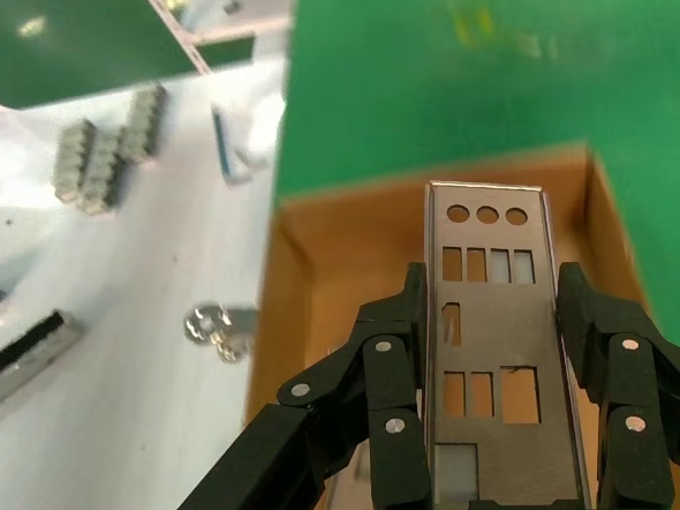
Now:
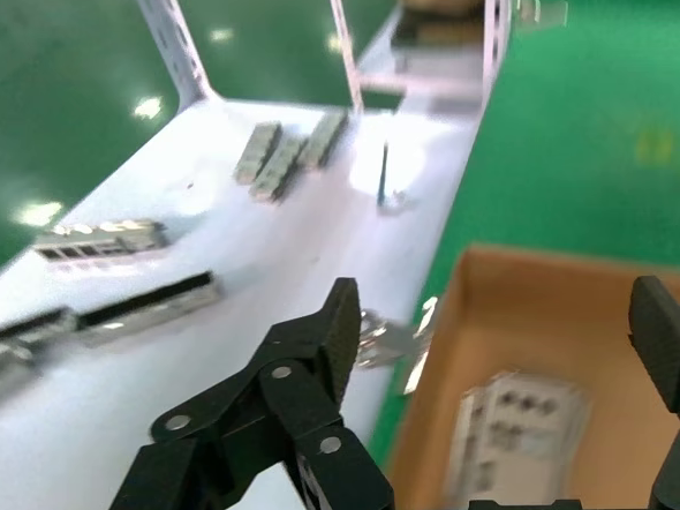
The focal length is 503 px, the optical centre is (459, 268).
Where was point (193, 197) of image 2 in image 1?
[16, 234]
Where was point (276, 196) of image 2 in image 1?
[109, 203]
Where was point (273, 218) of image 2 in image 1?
[115, 228]
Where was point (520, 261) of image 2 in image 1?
[342, 200]
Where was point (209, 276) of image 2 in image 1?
[60, 316]
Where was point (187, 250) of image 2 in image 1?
[29, 295]
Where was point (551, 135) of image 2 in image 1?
[366, 44]
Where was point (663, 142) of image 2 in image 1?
[484, 15]
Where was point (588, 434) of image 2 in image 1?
hidden
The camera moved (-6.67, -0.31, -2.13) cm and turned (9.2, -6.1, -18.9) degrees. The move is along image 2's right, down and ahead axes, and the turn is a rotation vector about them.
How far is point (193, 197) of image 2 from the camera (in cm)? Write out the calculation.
Same point in image 1: (16, 234)
Lens distortion: too large to triangulate
Depth: about 60.6 cm
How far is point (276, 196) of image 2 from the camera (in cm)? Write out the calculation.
Same point in image 1: (109, 203)
Lens distortion: small
Corrected for the turn = (109, 203) rotated by (-9.2, 6.1, 18.9) degrees = (213, 192)
Shift in x = 213 - 276 = -63 px
Pixels from centre = 213 - 459 = -246 px
Depth = (focal length * move right - pixels from centre * move ahead) / shift = (503 * (-6.67) - (-246) * (-2.13)) / (-63) = (-3355.01 - 523.98) / (-63) = -3878.99 / (-63) = 61.6 cm
